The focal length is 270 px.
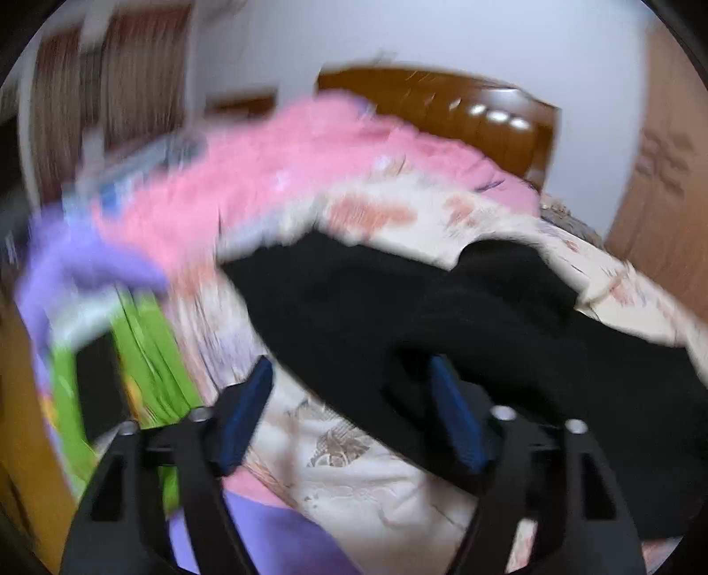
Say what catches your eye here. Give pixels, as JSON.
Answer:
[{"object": "pants", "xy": [443, 310]}]

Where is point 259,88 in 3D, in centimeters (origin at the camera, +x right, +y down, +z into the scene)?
(-96.6, -210.0, 216.9)

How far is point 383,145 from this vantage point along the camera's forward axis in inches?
41.78

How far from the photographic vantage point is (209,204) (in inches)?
17.20

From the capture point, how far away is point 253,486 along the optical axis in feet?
0.385

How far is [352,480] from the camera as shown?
122mm

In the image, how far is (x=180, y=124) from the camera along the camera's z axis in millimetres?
2672

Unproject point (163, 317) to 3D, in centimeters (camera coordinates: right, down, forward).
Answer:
(-15.2, 2.2, 18.3)

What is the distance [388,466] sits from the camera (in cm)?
12.9

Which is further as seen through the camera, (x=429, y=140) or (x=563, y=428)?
(x=429, y=140)

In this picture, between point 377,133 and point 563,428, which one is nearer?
point 563,428

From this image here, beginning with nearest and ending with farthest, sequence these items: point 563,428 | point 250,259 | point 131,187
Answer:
point 563,428
point 250,259
point 131,187

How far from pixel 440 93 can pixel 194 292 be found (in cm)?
185.3

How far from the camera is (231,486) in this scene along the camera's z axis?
0.387 feet

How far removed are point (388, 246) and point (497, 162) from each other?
149.5 centimetres

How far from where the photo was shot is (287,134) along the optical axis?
1.002m

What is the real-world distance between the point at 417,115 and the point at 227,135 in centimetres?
118.8

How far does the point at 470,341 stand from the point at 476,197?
499mm
